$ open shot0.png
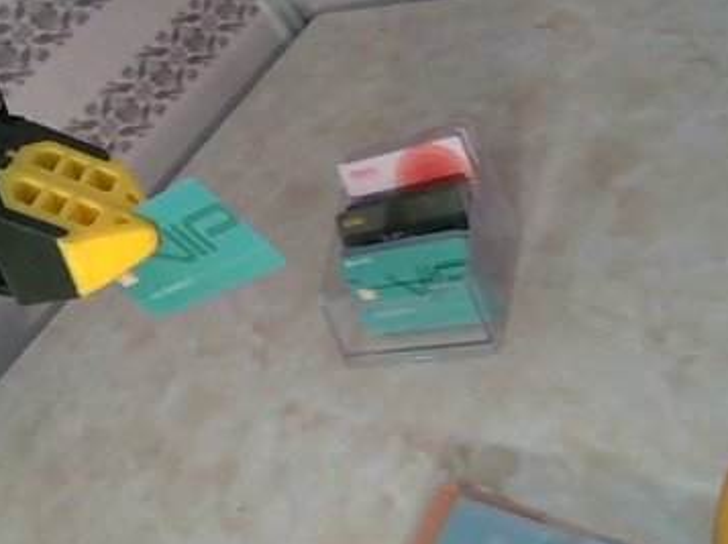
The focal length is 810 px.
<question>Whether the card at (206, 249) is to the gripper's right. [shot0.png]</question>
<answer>no</answer>
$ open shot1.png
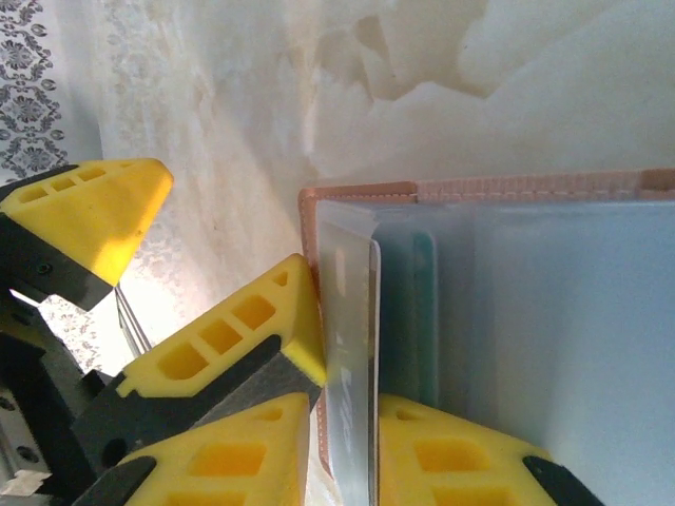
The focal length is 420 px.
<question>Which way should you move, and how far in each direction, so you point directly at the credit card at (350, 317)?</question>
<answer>right 0.3cm, then up 1.4cm</answer>
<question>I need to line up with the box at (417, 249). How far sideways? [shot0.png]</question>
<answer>right 5.8cm</answer>
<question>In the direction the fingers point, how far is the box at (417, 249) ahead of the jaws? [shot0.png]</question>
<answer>34.2cm</answer>
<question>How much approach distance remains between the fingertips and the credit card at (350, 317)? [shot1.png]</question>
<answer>1.8cm</answer>
